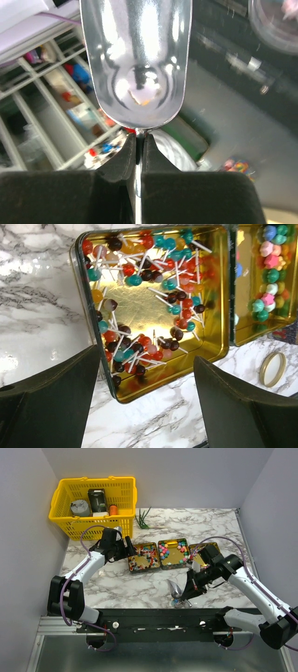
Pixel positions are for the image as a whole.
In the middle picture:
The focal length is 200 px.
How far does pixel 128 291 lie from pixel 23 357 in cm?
13.3

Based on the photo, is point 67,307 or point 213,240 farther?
point 213,240

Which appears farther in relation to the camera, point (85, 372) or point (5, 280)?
point (5, 280)

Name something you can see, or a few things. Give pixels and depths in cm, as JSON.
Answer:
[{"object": "lollipop tin", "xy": [142, 311], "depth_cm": 24.8}]

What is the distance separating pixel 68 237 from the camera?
0.641ft

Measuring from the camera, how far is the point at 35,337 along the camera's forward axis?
0.203 meters

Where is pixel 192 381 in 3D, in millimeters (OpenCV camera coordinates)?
(74, 77, 331)

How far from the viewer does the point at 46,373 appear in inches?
3.89

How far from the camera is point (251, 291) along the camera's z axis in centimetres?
34.4

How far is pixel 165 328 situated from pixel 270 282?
0.773ft

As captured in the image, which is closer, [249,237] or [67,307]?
[67,307]

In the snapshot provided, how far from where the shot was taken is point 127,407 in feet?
0.916

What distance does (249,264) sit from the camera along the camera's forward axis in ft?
1.068

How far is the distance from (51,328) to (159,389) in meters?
0.177

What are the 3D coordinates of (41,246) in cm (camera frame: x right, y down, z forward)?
(-10.3, -8.6, 18.7)

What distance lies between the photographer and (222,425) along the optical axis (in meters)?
0.085

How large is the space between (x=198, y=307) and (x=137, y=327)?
0.096m

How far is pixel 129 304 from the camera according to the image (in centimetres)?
23.8
